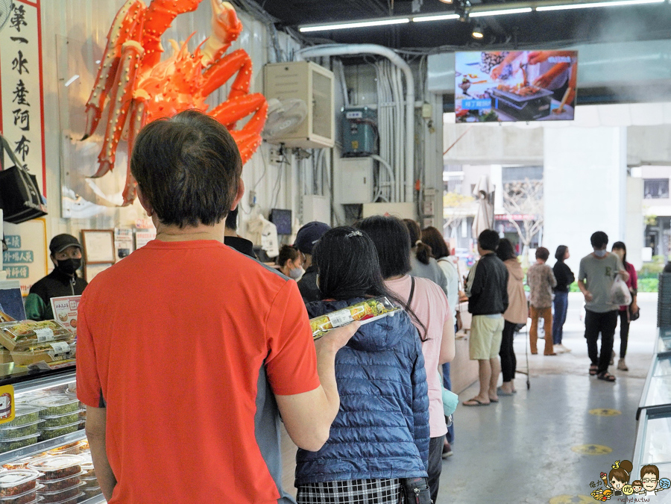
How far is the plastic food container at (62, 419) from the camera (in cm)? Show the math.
Opposite edges: (39, 426), (79, 418)
Real size: about 14.1 cm
Size in the image = sqrt((79 - 39)^2 + (426 - 418)^2) = 41 px
Focal length: about 660 px
Distance = focal length * real size / size in the image = 660 * 14.1 / 41 = 227.0 cm
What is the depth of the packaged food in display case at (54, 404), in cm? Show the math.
Opposite edges: (31, 404), (78, 400)
Real size: about 16.6 cm
Size in the image = sqrt((78 - 31)^2 + (404 - 400)^2) = 47 px
Distance = focal length * real size / size in the image = 660 * 16.6 / 47 = 233.1 cm
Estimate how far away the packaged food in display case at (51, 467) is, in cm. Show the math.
Opposite edges: (27, 467), (81, 459)
Real size: about 19.6 cm
Size in the image = sqrt((81 - 27)^2 + (467 - 459)^2) = 55 px
Distance = focal length * real size / size in the image = 660 * 19.6 / 55 = 235.2 cm
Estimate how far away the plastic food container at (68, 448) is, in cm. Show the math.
Opposite edges: (47, 453), (87, 443)
Real size: about 15.4 cm
Size in the image = sqrt((87 - 47)^2 + (453 - 443)^2) = 41 px
Distance = focal length * real size / size in the image = 660 * 15.4 / 41 = 247.9 cm
